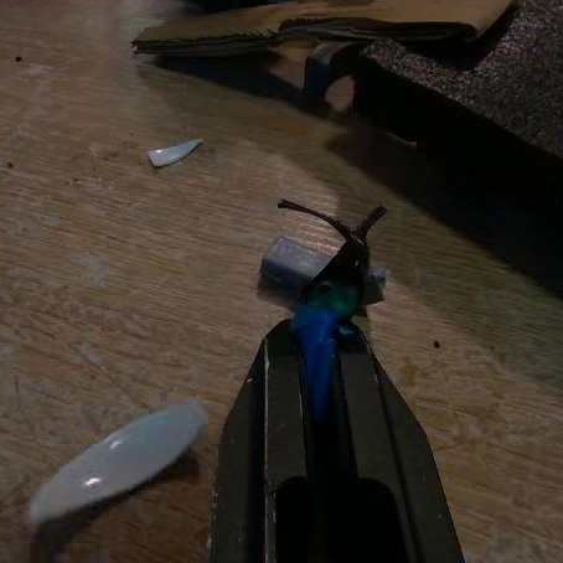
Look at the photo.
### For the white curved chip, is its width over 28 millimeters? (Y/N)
N

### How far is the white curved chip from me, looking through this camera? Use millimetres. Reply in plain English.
Roughly 97 millimeters from the viewpoint.

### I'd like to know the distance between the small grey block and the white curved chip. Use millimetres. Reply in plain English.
roughly 61 millimeters

